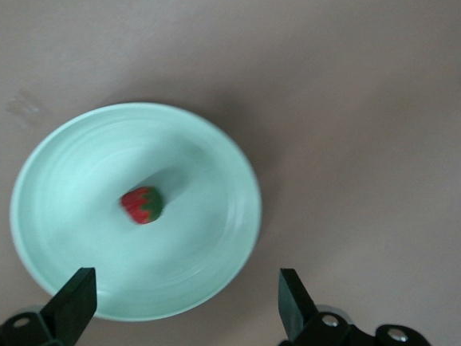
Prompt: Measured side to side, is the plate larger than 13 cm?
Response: yes

